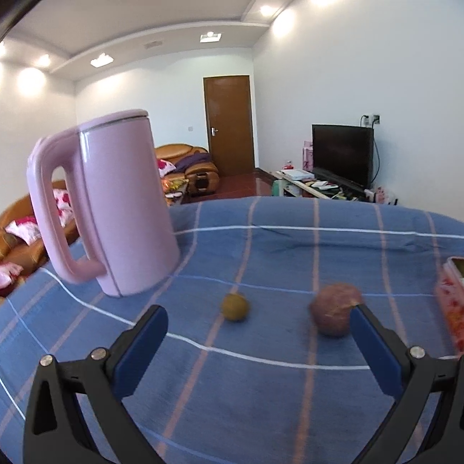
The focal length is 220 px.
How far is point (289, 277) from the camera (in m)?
0.256
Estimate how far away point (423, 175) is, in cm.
100.0
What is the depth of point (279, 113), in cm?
276.8
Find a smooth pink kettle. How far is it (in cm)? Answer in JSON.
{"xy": [106, 157], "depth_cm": 17.1}
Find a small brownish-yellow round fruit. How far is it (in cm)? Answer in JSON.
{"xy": [235, 306], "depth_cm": 19.6}
